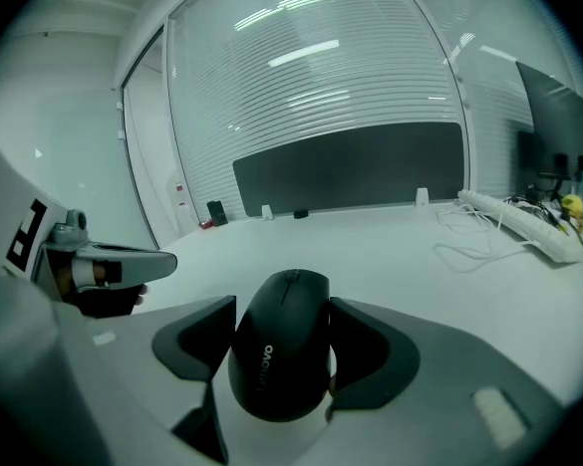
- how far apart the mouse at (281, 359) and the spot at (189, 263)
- 39.7 cm
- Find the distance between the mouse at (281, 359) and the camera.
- That's 7.1 cm.
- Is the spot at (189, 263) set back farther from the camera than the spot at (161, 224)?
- No.
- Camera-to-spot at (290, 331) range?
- The camera is 8.6 cm from the spot at (290, 331).
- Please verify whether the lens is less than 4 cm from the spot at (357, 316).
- No.
